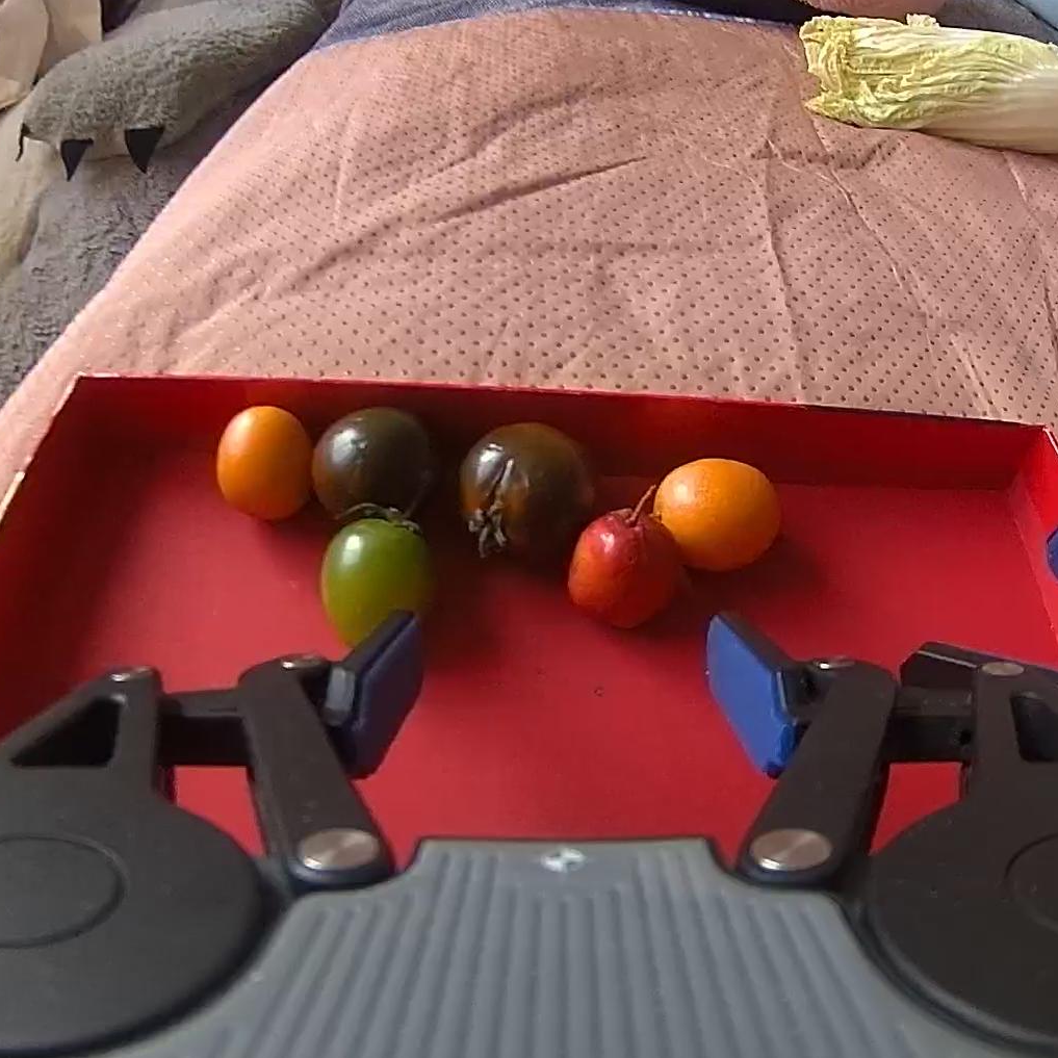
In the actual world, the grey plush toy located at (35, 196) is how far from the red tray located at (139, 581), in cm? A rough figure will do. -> Best guess: 65 cm.
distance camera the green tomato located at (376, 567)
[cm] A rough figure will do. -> It's about 19 cm away.
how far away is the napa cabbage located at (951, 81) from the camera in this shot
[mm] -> That's 392 mm.
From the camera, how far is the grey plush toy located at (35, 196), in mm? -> The grey plush toy located at (35, 196) sits about 622 mm away.
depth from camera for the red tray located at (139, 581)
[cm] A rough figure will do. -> I'd estimate 21 cm.
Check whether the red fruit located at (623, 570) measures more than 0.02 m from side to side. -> yes
